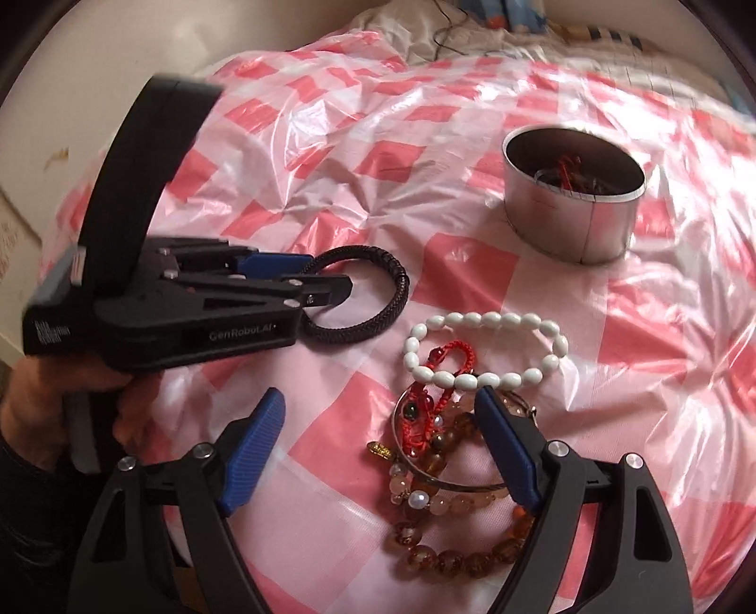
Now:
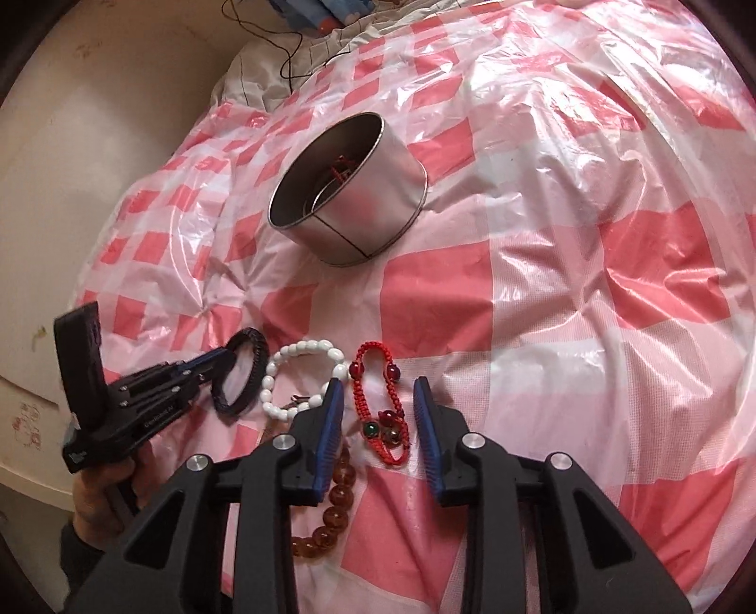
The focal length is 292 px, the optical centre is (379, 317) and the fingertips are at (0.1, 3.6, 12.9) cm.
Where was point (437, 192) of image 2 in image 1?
[640, 244]
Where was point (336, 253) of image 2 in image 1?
[552, 241]
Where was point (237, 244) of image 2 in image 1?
[379, 162]
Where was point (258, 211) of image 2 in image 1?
[417, 144]
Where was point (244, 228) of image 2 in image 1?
[395, 152]
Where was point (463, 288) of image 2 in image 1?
[669, 335]
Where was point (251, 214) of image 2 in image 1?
[404, 142]
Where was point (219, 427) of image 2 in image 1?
[306, 357]
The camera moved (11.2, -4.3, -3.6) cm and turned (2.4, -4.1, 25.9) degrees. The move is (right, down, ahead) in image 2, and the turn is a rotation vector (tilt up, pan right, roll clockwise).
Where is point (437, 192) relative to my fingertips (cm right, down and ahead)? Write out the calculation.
In image 1: (640, 244)
Lens distortion: too large to triangulate
Estimated depth ≈ 15.7 cm
Right of the camera ≈ 3.4 cm
Down from the camera ≈ -7.3 cm
From the fingertips = (right, down, depth) - fingertips = (3.4, -7.3, 15.7) - (0.1, 3.6, 12.9) = (3.3, -10.9, 2.8) cm
Between the fingers? no
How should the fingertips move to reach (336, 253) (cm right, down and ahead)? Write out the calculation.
In image 1: (552, 241)
Lens distortion: too large to triangulate
Estimated depth ≈ 17.0 cm
Right of the camera = (x - centre x) * depth / focal length = (336 - 379) * 17.0 / 292 = -2.5 cm
Down from the camera = (y - centre y) * depth / focal length = (253 - 317) * 17.0 / 292 = -3.7 cm
From the fingertips = (right, down, depth) - fingertips = (-2.5, -3.7, 17.0) - (0.1, 3.6, 12.9) = (-2.6, -7.3, 4.1) cm
Between the fingers? no
